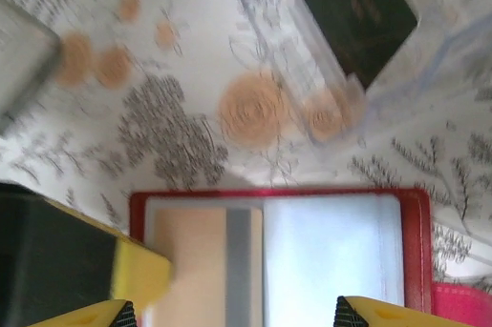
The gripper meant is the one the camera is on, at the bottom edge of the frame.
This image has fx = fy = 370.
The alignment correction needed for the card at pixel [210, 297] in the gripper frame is 11 millimeters left and 61 millimeters down.
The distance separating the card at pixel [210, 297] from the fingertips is 94 millimeters.
